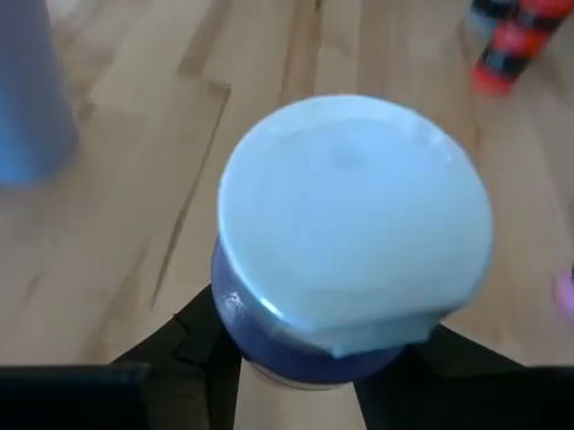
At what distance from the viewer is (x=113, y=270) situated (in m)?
0.179

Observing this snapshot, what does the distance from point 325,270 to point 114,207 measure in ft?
0.587

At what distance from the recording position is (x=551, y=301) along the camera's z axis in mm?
212

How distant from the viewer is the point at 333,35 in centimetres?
33.4

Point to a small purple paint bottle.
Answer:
(348, 228)

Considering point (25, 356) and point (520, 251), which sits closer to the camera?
point (25, 356)

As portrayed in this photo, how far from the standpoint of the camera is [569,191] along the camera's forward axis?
265 mm

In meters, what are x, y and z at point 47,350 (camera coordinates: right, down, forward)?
(-0.101, 0.057, 0.153)

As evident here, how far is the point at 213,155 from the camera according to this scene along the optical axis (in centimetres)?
23.2

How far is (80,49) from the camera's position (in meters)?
0.269

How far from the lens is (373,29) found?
350 millimetres

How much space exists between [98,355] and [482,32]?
1.343 feet

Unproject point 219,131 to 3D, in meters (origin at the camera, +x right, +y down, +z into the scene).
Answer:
(-0.043, -0.053, 0.244)

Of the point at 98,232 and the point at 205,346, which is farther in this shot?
the point at 98,232

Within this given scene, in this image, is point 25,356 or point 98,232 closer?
point 25,356

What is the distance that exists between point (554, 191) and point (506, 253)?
7.1 centimetres

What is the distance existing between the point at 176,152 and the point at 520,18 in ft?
0.843

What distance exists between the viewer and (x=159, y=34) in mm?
294
